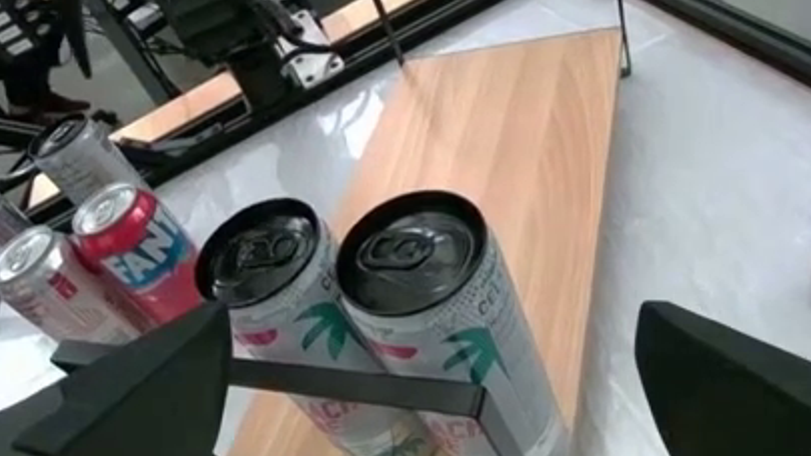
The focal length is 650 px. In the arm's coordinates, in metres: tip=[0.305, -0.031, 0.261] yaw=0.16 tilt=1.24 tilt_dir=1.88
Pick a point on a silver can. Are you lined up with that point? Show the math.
Silver can: pixel (429, 293)
Spot straight below the gripper: below the picture
Offset right in the picture ≈ -0.019 m
Offset up in the picture ≈ 0.070 m
Picture right, in the arm's axes = (cos(yaw), sin(yaw)) = (cos(0.16), sin(0.16)) = (0.987, 0.159)
Picture up, in the arm's axes = (-sin(yaw), cos(yaw)) = (-0.159, 0.987)
Move = offset right * picture right + offset up * picture up = -0.019 * (0.987, 0.159) + 0.070 * (-0.159, 0.987) = (-0.030, 0.066) m
Target = tip + move = (0.305, -0.031) + (-0.030, 0.066) = (0.275, 0.035) m
Length of the move = sqrt((-0.030)^2 + 0.066^2) = 0.072 m
Lined up (within 0.02 m)? 0.072 >= 0.02, so no
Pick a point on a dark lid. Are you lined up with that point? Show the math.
Dark lid: pixel (411, 251)
Spot straight below the gripper: below the picture
Offset right in the picture ≈ -0.024 m
Offset up in the picture ≈ 0.090 m
Picture right, in the arm's axes = (cos(yaw), sin(yaw)) = (cos(0.16), sin(0.16)) = (0.987, 0.159)
Picture up, in the arm's axes = (-sin(yaw), cos(yaw)) = (-0.159, 0.987)
Move = offset right * picture right + offset up * picture up = -0.024 * (0.987, 0.159) + 0.090 * (-0.159, 0.987) = (-0.038, 0.085) m
Target = tip + move = (0.305, -0.031) + (-0.038, 0.085) = (0.267, 0.054) m
Length of the move = sqrt((-0.038)^2 + 0.085^2) = 0.093 m
Lined up (within 0.02 m)? 0.093 >= 0.02, so no
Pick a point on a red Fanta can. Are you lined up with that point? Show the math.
Red Fanta can: pixel (131, 239)
Spot straight below the gripper: below the picture
Offset right in the picture ≈ -0.274 m
Offset up in the picture ≈ 0.286 m
Picture right, in the arm's axes = (cos(yaw), sin(yaw)) = (cos(0.16), sin(0.16)) = (0.987, 0.159)
Picture up, in the arm's axes = (-sin(yaw), cos(yaw)) = (-0.159, 0.987)
Move = offset right * picture right + offset up * picture up = -0.274 * (0.987, 0.159) + 0.286 * (-0.159, 0.987) = (-0.316, 0.239) m
Target = tip + move = (0.305, -0.031) + (-0.316, 0.239) = (-0.011, 0.208) m
Length of the move = sqrt((-0.316)^2 + 0.239^2) = 0.396 m
Lined up (within 0.02 m)? 0.396 >= 0.02, so no
